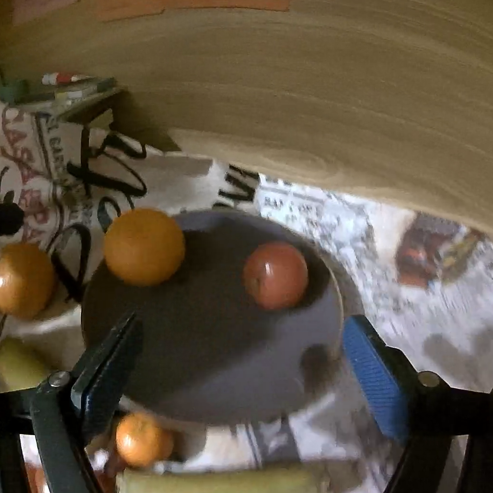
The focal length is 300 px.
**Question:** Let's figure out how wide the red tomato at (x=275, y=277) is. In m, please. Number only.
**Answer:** 0.045

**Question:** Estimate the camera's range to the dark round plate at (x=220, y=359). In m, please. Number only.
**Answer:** 0.192

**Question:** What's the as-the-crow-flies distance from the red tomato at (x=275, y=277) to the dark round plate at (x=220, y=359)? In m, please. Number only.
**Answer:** 0.068

